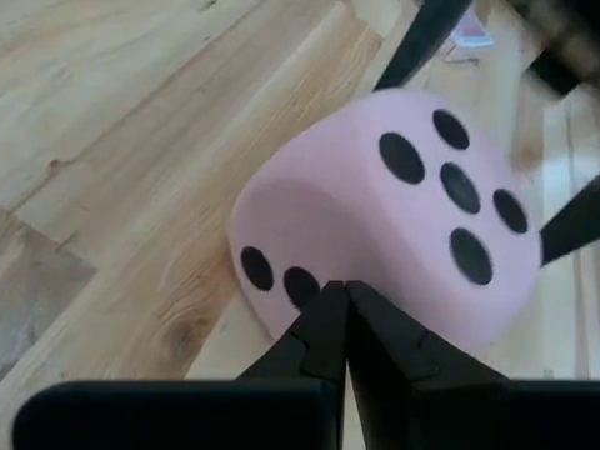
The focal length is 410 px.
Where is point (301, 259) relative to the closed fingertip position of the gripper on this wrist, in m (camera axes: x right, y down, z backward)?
(-0.013, -0.010, -0.010)

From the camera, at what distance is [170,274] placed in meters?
0.148

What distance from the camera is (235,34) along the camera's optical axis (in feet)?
0.730

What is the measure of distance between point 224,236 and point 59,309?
2.46 inches

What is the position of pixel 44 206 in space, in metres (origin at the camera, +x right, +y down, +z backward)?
(-0.086, -0.006, -0.138)

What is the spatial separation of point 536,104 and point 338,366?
43.5cm

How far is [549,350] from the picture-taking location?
9.33 inches

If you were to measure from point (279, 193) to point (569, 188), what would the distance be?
1.128ft

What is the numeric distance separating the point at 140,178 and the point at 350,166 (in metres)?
0.093

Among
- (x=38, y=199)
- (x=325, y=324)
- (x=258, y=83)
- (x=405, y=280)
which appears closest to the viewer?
(x=325, y=324)

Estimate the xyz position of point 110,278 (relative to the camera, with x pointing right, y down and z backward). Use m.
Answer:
(-0.064, 0.018, -0.138)

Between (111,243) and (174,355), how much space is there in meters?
0.045

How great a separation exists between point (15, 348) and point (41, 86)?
0.097 m

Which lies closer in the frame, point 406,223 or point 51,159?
point 406,223

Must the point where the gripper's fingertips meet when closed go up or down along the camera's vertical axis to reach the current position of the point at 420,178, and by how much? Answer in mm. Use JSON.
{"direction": "up", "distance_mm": 33}

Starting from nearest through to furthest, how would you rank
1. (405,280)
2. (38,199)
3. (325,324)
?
(325,324)
(405,280)
(38,199)

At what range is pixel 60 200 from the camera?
0.463ft

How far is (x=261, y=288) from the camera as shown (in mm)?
138

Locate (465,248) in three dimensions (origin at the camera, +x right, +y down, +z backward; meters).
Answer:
(0.044, 0.006, -0.107)

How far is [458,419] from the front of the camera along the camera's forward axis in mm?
43

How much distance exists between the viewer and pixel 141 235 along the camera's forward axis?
0.491 ft

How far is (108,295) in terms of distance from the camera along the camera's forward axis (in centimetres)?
13.5

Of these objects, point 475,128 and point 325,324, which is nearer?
point 325,324

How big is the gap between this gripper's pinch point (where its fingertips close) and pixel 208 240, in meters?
0.074

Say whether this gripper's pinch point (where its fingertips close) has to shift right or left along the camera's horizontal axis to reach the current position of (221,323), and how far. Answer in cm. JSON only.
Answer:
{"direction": "left", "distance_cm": 4.2}

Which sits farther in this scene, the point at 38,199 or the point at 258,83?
the point at 258,83

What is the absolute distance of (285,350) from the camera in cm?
6.7
